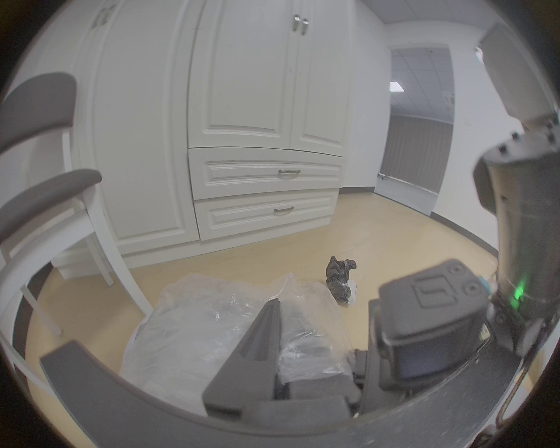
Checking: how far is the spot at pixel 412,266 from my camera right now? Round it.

64 cm

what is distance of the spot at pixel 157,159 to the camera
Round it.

38 cm

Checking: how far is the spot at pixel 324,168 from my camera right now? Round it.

73 cm

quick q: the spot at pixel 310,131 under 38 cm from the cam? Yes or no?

No

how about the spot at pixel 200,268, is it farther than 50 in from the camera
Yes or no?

No

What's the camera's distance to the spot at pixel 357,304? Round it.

46 cm

